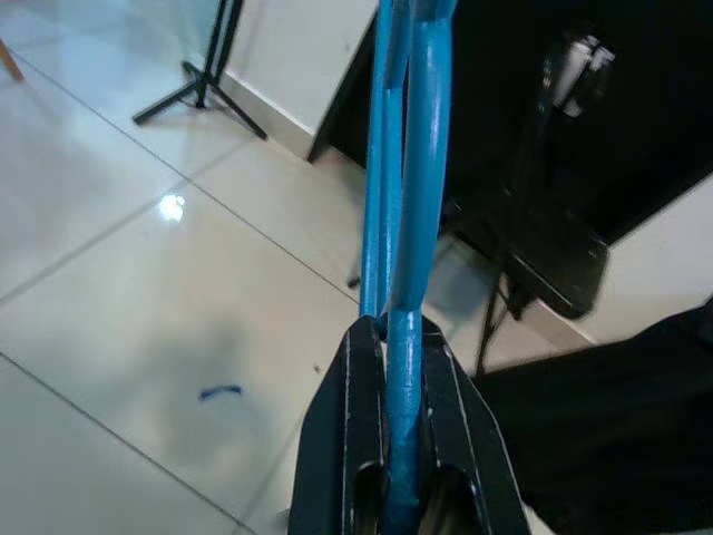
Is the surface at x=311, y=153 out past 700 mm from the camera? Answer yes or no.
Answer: yes
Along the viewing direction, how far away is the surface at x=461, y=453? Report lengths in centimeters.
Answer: 6.7 cm
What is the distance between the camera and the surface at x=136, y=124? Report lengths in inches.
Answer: 40.4 in
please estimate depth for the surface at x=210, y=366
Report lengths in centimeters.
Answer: 80.6 cm
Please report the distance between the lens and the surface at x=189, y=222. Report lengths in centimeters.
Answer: 94.2 cm
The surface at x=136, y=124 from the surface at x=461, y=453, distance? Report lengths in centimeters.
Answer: 114.9 cm
